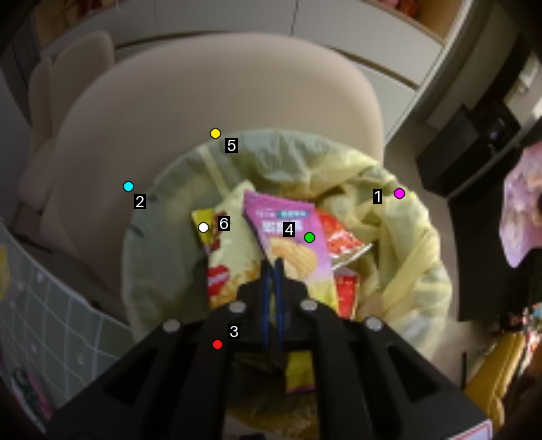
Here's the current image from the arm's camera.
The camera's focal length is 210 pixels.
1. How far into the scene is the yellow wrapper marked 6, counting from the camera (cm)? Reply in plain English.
Close to 17.0 cm.
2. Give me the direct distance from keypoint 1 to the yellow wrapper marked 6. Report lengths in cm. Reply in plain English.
About 16.6 cm apart.
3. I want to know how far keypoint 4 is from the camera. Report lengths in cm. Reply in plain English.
Its depth is about 14.0 cm.
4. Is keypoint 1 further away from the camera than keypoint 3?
yes
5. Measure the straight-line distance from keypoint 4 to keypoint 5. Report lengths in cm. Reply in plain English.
Estimated: 11.4 cm.
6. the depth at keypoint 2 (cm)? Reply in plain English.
About 14.8 cm.
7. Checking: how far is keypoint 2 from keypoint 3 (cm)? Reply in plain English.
15.3 cm
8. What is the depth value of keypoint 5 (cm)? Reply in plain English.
Estimated at 16.3 cm.
